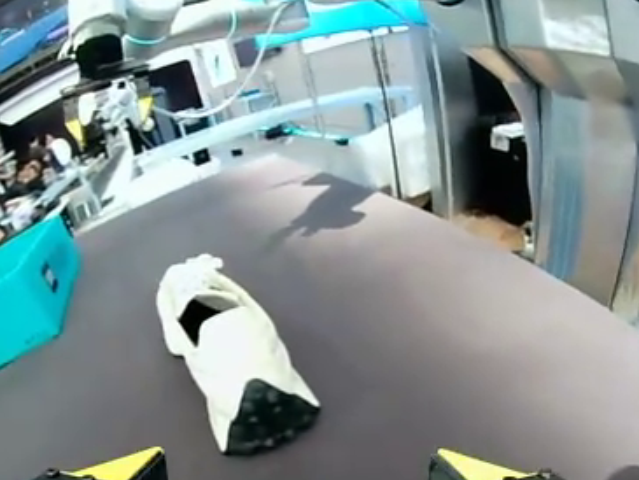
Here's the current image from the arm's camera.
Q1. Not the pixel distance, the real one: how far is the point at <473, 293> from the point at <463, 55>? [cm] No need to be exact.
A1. roughly 182 cm

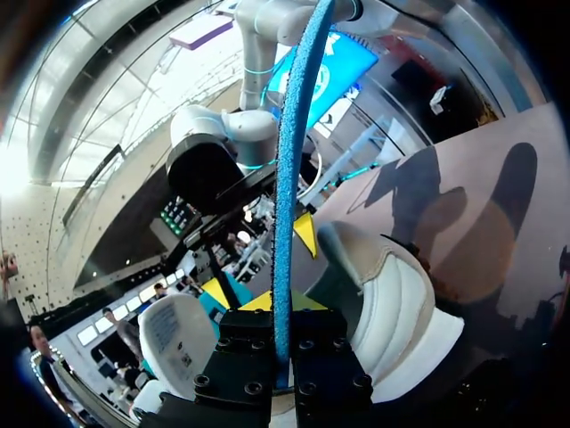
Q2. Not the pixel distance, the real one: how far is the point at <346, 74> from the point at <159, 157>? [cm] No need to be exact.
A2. roughly 556 cm

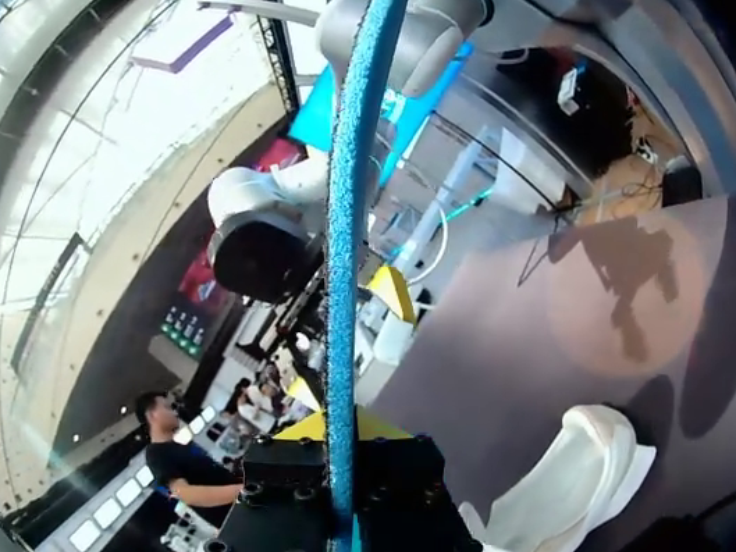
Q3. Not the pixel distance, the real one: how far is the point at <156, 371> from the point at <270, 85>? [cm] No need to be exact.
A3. roughly 716 cm

